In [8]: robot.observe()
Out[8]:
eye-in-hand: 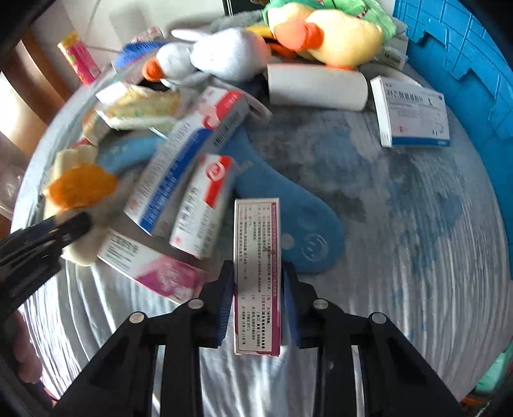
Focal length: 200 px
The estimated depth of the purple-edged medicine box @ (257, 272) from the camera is 0.108m.
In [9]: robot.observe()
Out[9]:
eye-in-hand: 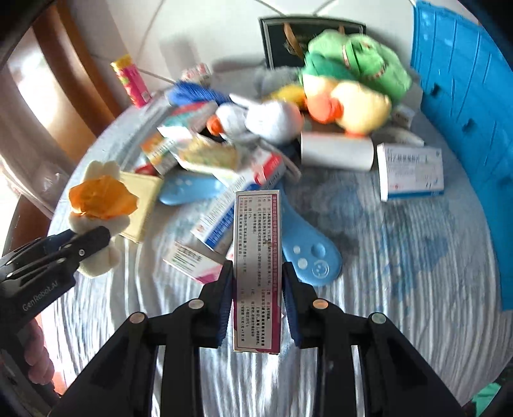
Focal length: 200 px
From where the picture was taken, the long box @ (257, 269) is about 0.111m away.
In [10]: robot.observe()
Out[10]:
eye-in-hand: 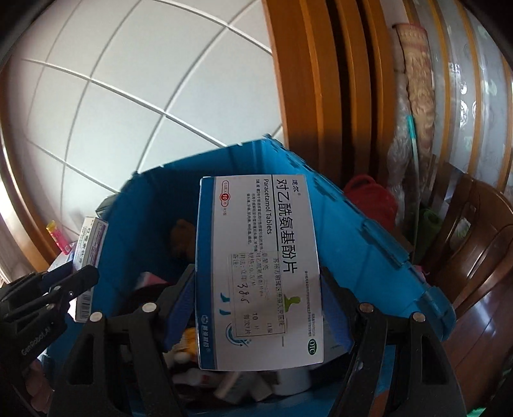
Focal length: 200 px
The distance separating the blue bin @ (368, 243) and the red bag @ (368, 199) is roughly 0.537m.
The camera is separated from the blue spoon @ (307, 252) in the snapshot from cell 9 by 0.197m.
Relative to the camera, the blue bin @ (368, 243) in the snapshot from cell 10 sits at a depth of 0.173m.
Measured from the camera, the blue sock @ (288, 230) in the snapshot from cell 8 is 0.130m away.
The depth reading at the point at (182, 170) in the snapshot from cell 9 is 0.287m.
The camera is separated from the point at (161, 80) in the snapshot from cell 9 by 0.537m.
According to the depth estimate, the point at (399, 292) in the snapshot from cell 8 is 0.115m from the camera.
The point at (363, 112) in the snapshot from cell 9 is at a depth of 0.192m.
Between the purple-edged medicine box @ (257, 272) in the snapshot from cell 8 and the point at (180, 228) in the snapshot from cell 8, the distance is 0.060m.
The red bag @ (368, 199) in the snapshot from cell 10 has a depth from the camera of 0.618m.
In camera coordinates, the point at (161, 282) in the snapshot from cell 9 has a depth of 0.212m.
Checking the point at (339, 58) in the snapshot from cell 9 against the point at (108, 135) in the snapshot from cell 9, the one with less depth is the point at (339, 58) in the snapshot from cell 9.
